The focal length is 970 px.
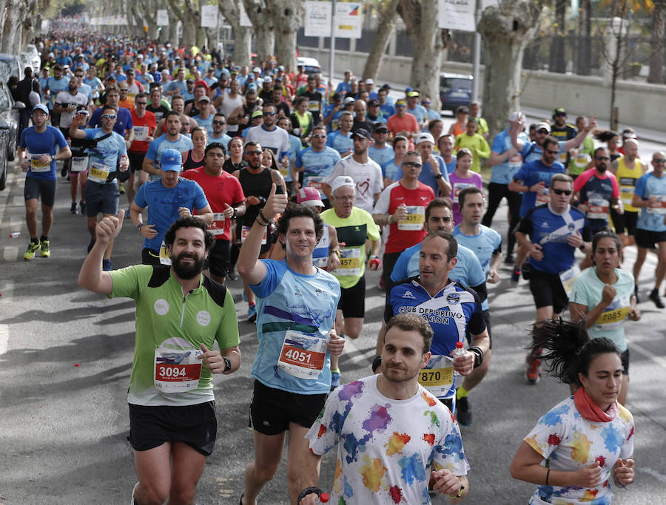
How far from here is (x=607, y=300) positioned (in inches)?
256

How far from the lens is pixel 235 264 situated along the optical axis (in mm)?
12117

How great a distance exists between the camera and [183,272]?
493 centimetres

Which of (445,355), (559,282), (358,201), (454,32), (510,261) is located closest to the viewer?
(445,355)

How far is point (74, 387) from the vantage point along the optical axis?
7.73 meters

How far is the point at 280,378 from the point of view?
17.2 ft

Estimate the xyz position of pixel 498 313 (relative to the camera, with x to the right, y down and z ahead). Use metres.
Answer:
(1.82, 0.67, 10.62)

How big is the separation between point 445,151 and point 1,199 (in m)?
8.66

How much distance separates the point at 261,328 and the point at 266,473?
793 millimetres

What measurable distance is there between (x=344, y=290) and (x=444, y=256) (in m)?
2.66

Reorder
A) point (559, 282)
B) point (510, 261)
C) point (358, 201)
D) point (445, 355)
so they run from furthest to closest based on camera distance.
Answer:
point (510, 261)
point (358, 201)
point (559, 282)
point (445, 355)

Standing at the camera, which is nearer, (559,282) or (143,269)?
(143,269)

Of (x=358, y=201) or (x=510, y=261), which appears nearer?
(x=358, y=201)

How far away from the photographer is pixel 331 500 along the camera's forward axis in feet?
13.1

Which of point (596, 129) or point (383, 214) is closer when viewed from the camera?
point (383, 214)

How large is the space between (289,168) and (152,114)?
3.48 meters

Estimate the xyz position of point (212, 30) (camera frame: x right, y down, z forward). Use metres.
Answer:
(-8.91, -16.46, 71.69)

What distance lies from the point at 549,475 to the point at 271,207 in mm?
1862

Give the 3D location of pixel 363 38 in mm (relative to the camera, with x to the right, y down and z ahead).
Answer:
(2167, -15093, 68250)

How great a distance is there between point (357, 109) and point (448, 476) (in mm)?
11734

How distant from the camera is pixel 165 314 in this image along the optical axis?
4.94 m

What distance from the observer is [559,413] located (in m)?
4.21

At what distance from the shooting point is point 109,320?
9.77 meters
